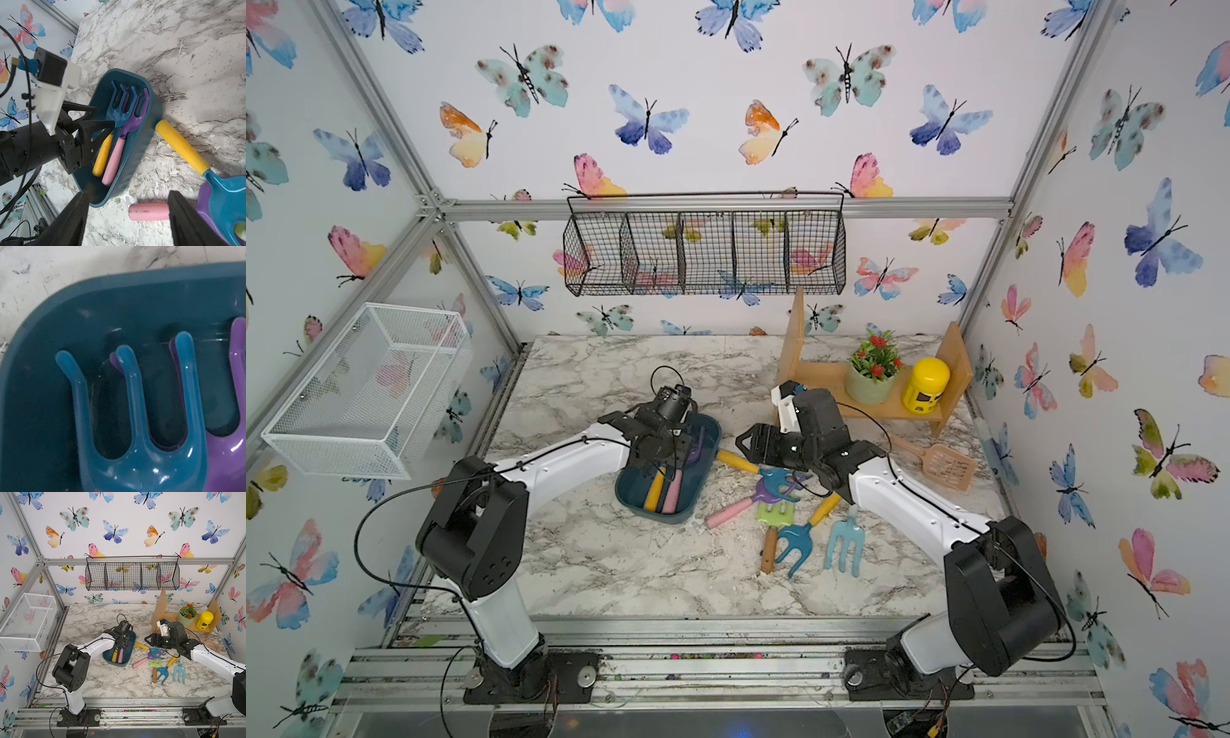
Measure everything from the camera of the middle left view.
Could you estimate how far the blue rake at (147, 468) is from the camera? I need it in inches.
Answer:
About 4.8 in.
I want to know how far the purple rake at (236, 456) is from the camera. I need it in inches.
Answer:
Maybe 5.1 in.
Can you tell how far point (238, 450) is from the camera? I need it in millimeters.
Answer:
Roughly 130 mm.
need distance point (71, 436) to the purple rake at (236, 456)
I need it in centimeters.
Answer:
About 9.1 cm.
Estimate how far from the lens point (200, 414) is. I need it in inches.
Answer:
Depth: 4.8 in.
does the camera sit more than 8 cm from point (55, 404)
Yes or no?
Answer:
Yes.
